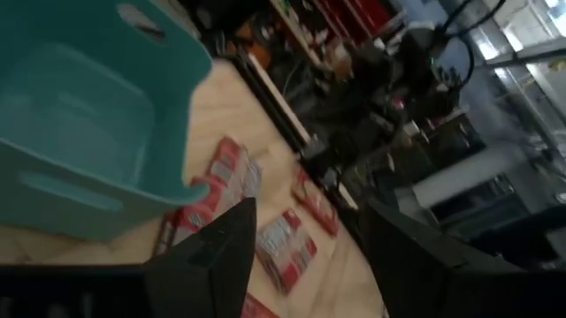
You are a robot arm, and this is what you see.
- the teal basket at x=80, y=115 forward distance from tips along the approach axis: 22.2 cm
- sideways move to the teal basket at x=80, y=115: 24.2 cm left
